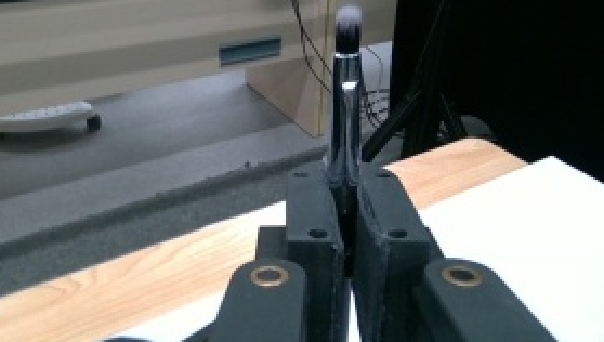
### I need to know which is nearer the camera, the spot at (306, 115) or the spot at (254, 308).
spot at (254, 308)

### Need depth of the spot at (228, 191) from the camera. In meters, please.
1.47

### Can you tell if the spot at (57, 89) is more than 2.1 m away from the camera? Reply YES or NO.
NO

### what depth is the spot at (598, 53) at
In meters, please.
1.16

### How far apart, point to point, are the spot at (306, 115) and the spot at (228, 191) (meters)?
0.47

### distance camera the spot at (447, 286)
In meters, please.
0.07

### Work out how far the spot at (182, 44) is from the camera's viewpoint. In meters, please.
1.34

